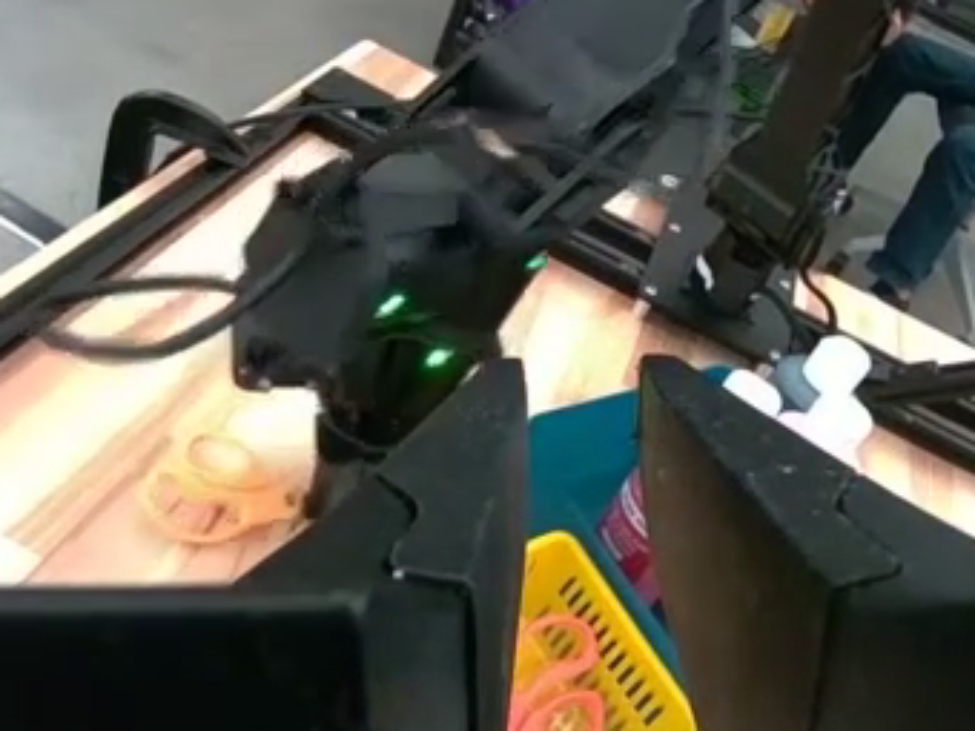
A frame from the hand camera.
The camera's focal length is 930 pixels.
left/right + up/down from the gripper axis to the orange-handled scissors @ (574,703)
Move 20 millimeters to the right and 294 millimeters down.
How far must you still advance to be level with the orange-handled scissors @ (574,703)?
Close to 234 millimeters.
